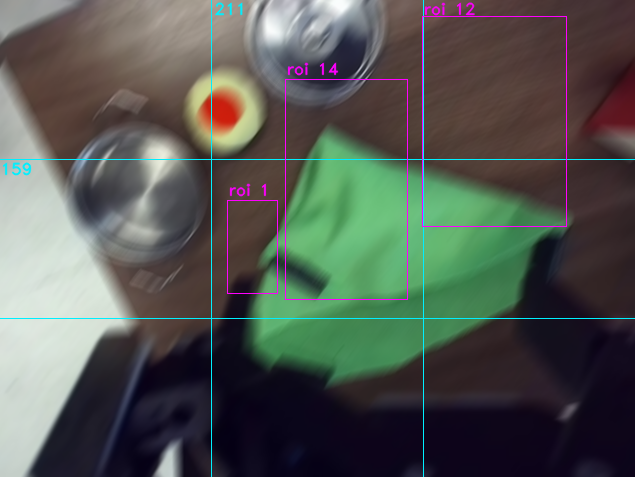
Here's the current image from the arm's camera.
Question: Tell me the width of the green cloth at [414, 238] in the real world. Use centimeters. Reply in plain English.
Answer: That'd be about 19.0 cm.

